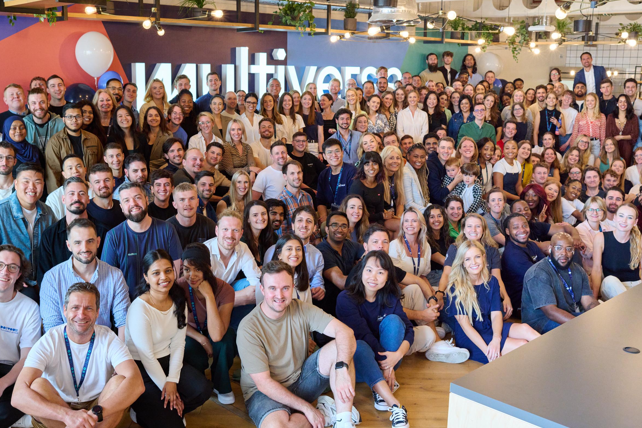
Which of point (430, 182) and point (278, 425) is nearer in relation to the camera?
point (278, 425)

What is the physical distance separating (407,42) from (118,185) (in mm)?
9142

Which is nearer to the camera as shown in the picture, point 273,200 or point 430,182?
point 273,200

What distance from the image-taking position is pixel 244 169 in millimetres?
5275

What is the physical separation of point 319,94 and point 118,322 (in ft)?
28.2

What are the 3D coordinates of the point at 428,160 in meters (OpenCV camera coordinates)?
(1.08, -0.53, 6.22)

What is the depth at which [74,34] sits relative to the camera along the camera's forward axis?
25.9ft

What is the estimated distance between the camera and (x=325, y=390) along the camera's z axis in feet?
11.8

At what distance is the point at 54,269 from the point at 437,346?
8.06ft

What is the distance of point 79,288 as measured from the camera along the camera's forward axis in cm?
286

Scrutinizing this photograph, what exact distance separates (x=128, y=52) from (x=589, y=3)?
722cm

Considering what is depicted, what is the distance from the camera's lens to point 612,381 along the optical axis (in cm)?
146

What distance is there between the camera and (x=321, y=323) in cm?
328

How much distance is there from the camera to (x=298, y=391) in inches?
129

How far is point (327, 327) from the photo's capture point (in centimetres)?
326

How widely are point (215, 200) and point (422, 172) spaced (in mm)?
2044

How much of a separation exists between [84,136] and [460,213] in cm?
316

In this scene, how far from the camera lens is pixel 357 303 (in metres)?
3.78

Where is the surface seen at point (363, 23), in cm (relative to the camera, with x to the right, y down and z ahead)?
(79, -359, 1169)

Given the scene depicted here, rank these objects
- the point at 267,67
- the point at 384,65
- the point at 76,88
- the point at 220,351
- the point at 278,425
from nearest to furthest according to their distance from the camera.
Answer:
the point at 278,425 < the point at 220,351 < the point at 76,88 < the point at 267,67 < the point at 384,65

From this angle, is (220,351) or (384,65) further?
(384,65)

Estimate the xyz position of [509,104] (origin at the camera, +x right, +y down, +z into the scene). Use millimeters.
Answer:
(2846, -1655, 9399)

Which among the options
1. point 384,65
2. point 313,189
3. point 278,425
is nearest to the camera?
point 278,425
